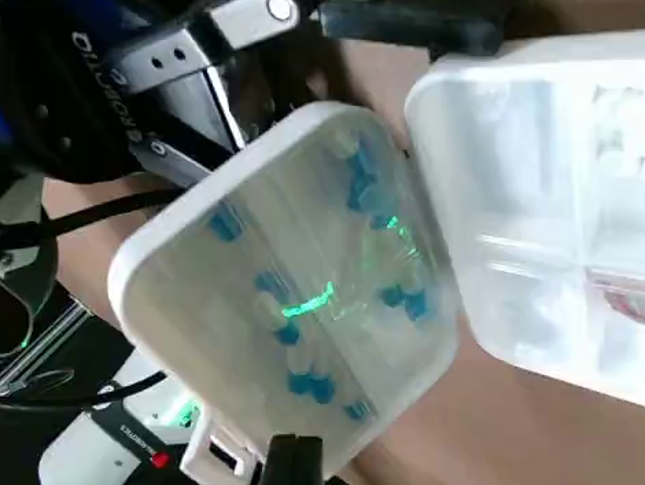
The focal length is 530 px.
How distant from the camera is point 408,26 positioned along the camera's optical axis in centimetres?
10.6

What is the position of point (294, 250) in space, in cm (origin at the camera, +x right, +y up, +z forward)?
(-0.8, -0.2, 14.4)

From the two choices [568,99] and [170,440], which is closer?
[568,99]

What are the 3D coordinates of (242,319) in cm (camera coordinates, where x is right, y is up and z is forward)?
(-2.2, -2.1, 14.4)

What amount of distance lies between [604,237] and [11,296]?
0.576 ft

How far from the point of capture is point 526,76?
10.4 centimetres

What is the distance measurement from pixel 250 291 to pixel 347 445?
0.07m

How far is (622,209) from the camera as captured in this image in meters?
0.12

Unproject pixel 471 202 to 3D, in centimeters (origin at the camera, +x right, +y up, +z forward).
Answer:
(3.9, 1.0, 14.0)

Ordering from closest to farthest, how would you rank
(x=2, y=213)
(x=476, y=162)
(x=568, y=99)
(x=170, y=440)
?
1. (x=568, y=99)
2. (x=476, y=162)
3. (x=2, y=213)
4. (x=170, y=440)

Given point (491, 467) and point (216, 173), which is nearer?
point (216, 173)

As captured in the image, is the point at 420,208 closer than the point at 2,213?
Yes

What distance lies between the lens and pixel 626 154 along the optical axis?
10.5 cm

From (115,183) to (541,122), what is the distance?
330mm

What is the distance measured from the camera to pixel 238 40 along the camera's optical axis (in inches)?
4.81

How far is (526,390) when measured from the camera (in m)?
0.23

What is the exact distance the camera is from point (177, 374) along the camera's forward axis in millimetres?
142

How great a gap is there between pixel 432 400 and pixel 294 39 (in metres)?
0.22

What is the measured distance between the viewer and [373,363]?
0.556 ft

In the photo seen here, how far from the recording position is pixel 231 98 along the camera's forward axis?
0.477 feet

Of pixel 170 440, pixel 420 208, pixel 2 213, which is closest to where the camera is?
pixel 420 208
